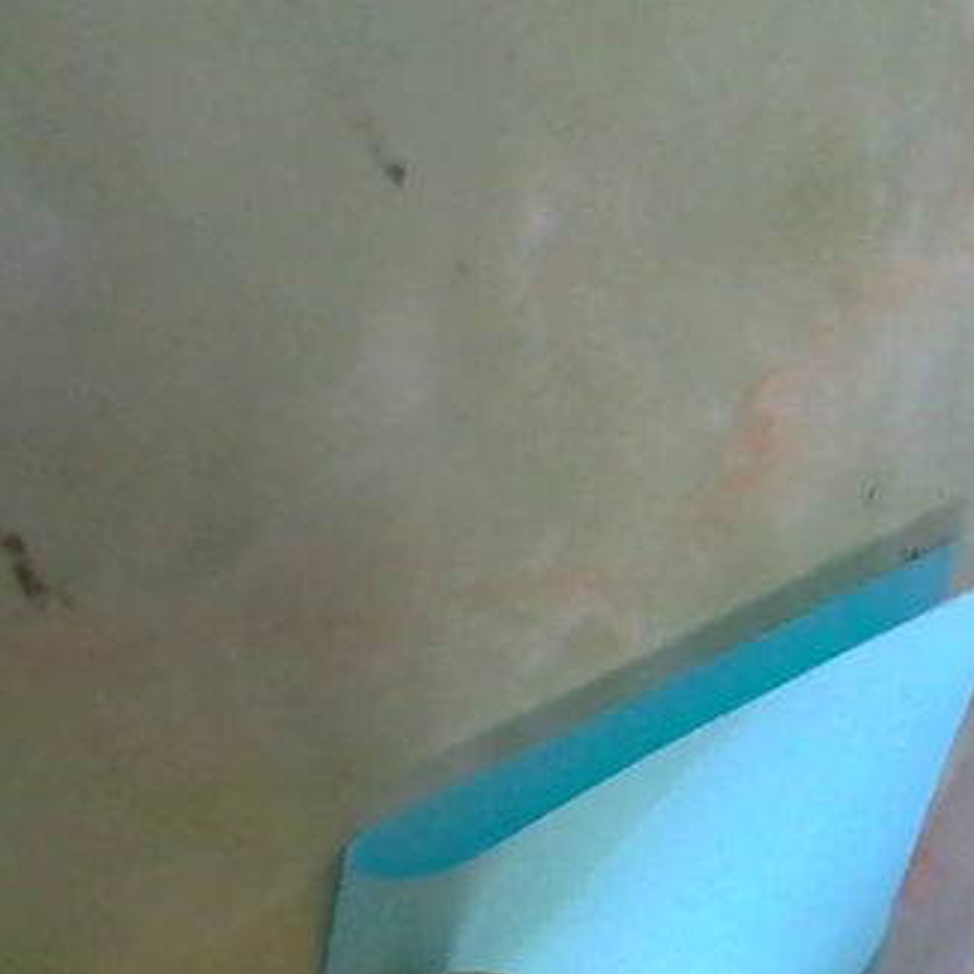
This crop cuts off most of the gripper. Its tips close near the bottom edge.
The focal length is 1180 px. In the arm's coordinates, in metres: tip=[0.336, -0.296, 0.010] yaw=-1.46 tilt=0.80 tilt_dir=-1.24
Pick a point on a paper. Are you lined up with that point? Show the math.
Paper: at (703, 894)
Where the gripper would land, going straight down: (440, 960)
Offset right in the picture: about 0.037 m
Offset up in the picture: about -0.010 m, after correcting for the viewing angle (in raw pixels, the point is above the landing spot)
Picture right, in the arm's axes = (cos(yaw), sin(yaw)) = (cos(-1.46), sin(-1.46)) = (0.111, -0.994)
Picture up, in the arm's axes = (-sin(yaw), cos(yaw)) = (0.994, 0.111)
Move = offset right * picture right + offset up * picture up = 0.037 * (0.111, -0.994) + (-0.010) * (0.994, 0.111) = (-0.006, -0.038) m
Goal = tip + move = (0.336, -0.296) + (-0.006, -0.038) = (0.330, -0.334) m
Distance to move = sqrt((-0.006)^2 + (-0.038)^2) = 0.038 m
Lined up (within 0.02 m)? 0.038 >= 0.02, so no
